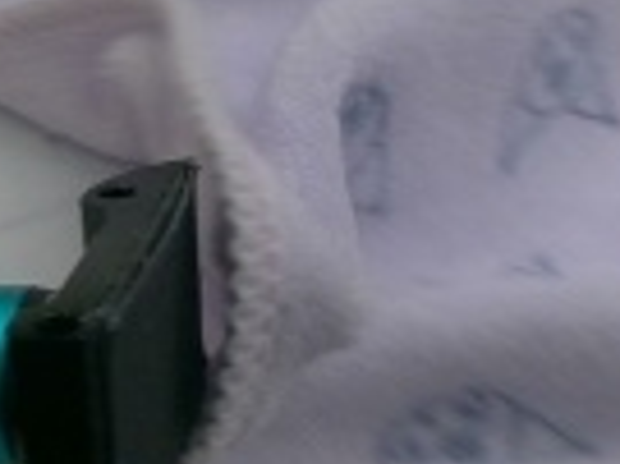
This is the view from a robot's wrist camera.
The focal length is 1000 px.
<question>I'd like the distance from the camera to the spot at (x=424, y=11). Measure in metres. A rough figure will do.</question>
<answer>0.15 metres</answer>
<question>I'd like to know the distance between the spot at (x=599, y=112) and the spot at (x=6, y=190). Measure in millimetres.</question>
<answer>97 millimetres</answer>
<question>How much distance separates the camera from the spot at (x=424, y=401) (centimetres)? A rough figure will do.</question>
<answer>11 centimetres</answer>
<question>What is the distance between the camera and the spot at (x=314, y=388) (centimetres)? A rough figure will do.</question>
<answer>11 centimetres</answer>
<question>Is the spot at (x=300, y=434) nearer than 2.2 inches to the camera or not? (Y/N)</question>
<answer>N</answer>
